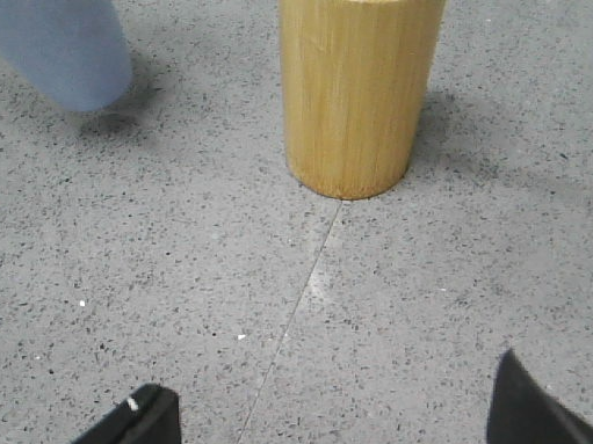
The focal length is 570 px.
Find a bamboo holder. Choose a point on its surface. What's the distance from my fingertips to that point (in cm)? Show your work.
Where the fingertips would meet: pixel (334, 421), depth ≈ 11.7 cm
Bamboo holder: pixel (355, 57), depth ≈ 26.5 cm
Ahead = object depth − fingertip depth = 26.5 − 11.7 = 14.8 cm
Right of the fingertips ≈ 1.3 cm
Down from the fingertips ≈ -12.8 cm
Straight-line distance = √(ahead² + right² + down²) = √(14.8² + 1.3² + (-12.8)²) = 19.6 cm
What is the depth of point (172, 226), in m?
0.336
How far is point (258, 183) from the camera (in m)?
0.356
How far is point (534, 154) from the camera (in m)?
0.372
